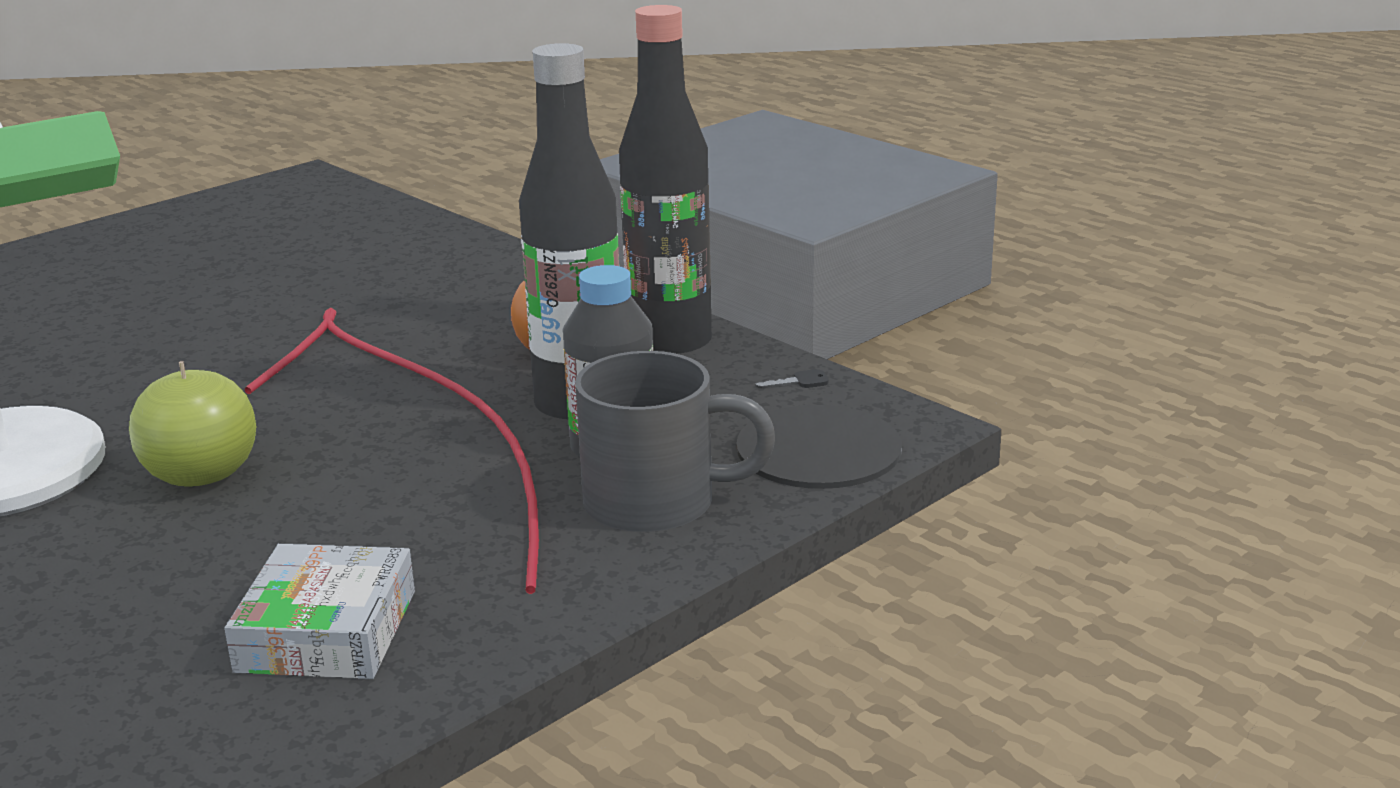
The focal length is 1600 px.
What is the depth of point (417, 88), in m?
4.068
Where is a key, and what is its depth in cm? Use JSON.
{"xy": [800, 379], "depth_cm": 106.0}
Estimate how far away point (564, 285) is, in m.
0.980
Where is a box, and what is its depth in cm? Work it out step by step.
Position in the image: (321, 611)
Edge pixels: (237, 607), (403, 614)
Apparent size = √((403 - 237)² + (614 - 607)²) = 166 px
True size ≈ 8.1 cm
Depth = focal length · true size / apparent size = 1600 · 8.1 / 166 = 78.1 cm
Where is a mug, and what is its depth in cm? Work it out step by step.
Position in the image: (655, 444)
Edge pixels: (579, 445), (774, 433)
Apparent size = √((774 - 579)² + (445 - 433)²) = 195 px
True size ≈ 11.0 cm
Depth = focal length · true size / apparent size = 1600 · 11.0 / 195 = 90.3 cm
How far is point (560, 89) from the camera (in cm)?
94.2
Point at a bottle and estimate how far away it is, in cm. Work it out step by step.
Position in the image: (561, 216)
Edge pixels: (521, 233), (616, 227)
Apparent size = √((616 - 521)² + (233 - 227)²) = 95 px
True size ≈ 5.8 cm
Depth = focal length · true size / apparent size = 1600 · 5.8 / 95 = 97.7 cm
